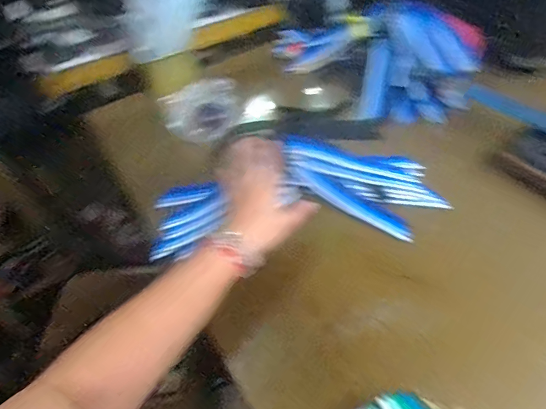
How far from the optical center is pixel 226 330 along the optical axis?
0.44 meters

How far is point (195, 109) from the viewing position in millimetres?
760

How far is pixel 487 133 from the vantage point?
59.1 cm

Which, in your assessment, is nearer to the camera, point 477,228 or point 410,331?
point 410,331

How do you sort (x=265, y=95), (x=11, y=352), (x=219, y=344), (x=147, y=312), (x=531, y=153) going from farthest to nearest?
(x=265, y=95) > (x=11, y=352) > (x=531, y=153) > (x=219, y=344) > (x=147, y=312)

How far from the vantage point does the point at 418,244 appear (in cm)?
62.2

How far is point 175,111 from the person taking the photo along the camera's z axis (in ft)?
2.46

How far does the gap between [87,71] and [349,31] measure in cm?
53.4

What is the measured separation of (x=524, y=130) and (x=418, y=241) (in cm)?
21.5

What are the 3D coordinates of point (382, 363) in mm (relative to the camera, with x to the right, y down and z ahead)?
(116, 167, 432)

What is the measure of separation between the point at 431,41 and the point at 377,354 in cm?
51.7

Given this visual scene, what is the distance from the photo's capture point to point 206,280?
414 millimetres

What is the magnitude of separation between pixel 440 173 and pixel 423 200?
0.294 ft

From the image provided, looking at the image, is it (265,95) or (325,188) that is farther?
(265,95)

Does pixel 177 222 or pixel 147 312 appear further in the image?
pixel 177 222

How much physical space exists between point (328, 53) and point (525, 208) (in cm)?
48.8

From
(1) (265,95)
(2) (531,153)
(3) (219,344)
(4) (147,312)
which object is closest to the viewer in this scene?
(4) (147,312)

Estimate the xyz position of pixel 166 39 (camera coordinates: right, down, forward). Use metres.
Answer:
(-0.214, -0.333, 0.833)

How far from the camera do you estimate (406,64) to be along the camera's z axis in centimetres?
69.4

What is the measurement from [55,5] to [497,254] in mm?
1225

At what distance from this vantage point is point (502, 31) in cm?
77.9

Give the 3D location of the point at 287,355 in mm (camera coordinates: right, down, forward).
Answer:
(15, 160, 436)

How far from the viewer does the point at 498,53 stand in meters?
0.80
